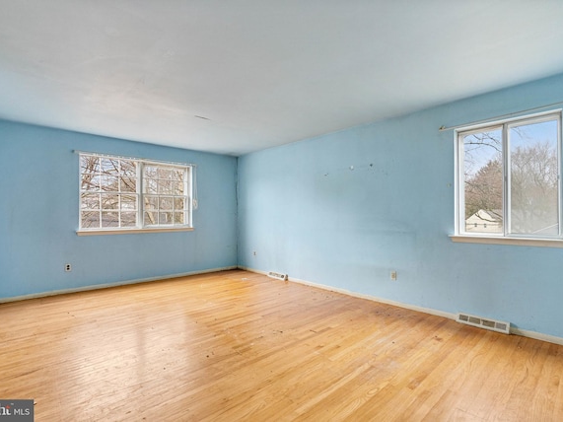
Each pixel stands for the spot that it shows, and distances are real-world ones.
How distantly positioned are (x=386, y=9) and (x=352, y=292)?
351 centimetres

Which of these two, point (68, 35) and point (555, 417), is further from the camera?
point (68, 35)

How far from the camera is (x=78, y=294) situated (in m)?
4.34

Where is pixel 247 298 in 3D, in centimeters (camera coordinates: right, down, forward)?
(-48, 124, 413)

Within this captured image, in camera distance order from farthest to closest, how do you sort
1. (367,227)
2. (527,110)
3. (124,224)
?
(124,224) > (367,227) > (527,110)

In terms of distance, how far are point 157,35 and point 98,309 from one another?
3.28m

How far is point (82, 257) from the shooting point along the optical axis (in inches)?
178

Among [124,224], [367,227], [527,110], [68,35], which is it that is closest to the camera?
[68,35]

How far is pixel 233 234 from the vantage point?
253 inches

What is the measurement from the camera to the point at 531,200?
9.45 ft

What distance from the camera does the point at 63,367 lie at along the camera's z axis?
224 centimetres

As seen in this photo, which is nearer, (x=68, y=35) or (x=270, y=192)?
(x=68, y=35)

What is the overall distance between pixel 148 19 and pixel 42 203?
12.1ft

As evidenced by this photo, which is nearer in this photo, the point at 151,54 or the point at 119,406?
the point at 119,406

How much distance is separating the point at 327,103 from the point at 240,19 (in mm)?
1700

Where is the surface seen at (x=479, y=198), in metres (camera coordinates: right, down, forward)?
(2.20, -0.14, 3.22)

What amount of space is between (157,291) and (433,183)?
4200mm

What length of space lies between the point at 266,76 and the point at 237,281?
358 cm

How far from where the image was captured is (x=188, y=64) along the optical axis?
8.12ft

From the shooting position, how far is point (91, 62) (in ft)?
7.98

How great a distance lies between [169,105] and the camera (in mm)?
3428

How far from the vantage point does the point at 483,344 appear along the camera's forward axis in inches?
105

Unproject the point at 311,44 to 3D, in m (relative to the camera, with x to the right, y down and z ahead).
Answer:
(0.22, -1.25, 2.19)
